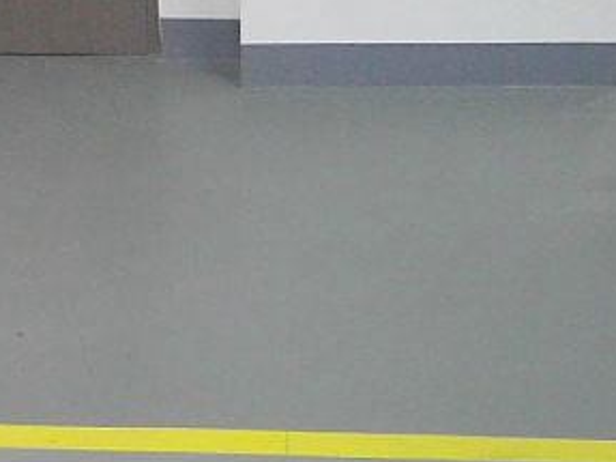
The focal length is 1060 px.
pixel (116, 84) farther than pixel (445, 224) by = 2.1 feet
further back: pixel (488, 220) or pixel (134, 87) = pixel (134, 87)
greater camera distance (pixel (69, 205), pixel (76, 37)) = pixel (76, 37)
